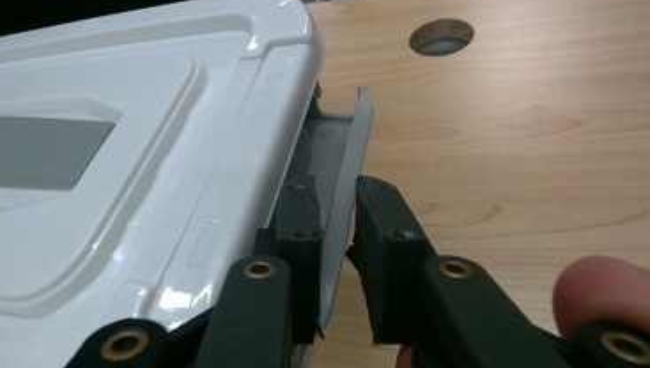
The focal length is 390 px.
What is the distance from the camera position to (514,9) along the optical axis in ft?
1.030

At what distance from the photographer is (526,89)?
261 millimetres

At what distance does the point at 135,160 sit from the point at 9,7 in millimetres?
1245

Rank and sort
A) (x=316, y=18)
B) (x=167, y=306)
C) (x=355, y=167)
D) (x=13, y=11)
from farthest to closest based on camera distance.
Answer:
(x=13, y=11) → (x=316, y=18) → (x=355, y=167) → (x=167, y=306)

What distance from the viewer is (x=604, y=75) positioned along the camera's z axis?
253 mm

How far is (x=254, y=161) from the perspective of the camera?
0.113m

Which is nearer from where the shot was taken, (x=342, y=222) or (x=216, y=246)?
(x=216, y=246)

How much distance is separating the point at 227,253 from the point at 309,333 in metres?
0.027

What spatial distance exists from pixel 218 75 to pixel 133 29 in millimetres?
80

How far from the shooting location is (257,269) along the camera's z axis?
0.074 m

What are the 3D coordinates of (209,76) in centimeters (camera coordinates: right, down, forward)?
(-5.6, -5.2, 18.4)

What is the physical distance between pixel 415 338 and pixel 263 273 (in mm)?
34

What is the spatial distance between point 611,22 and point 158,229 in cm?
32.6

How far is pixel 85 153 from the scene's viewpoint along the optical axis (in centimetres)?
17.9

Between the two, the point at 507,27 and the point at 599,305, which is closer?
the point at 599,305

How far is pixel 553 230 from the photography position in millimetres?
202

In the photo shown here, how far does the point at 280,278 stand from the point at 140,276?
0.156 ft

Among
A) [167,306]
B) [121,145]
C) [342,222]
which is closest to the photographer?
[167,306]

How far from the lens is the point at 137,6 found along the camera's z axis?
4.251ft

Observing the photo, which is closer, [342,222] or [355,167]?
[342,222]

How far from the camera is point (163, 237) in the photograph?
0.340 ft

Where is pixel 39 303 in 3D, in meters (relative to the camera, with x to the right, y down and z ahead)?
(-0.094, 0.040, 0.121)

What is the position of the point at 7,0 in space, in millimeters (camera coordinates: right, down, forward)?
(-869, -503, 999)
